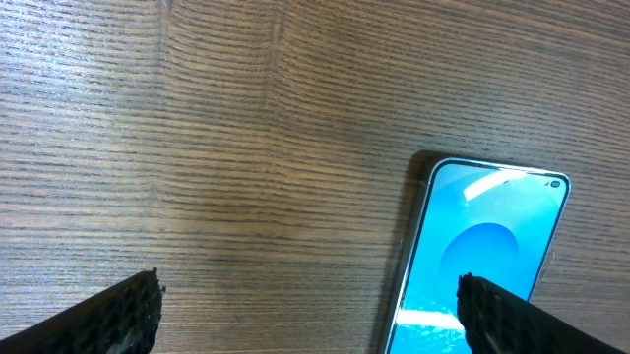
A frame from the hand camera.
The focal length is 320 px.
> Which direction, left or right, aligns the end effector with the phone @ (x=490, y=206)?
right
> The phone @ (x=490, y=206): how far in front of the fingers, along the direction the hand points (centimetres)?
4.8
